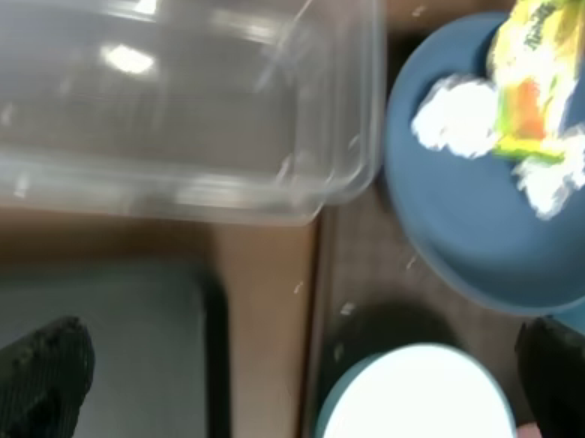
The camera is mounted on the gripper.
Prompt: If grasping right here misses the green-yellow-orange snack wrapper, should the retry be further to the right or left in the camera view?
Response: right

Prompt: Which way, right or left, should you tell someone standing behind the camera and facing the same way to turn so the dark blue plate at (525, 263) is straight ahead?
Response: right

Prompt: Imagine wiping the image blank with a sideways stroke beginning at the right border. Does the green-yellow-orange snack wrapper vanish ahead of the centre point?
Response: yes

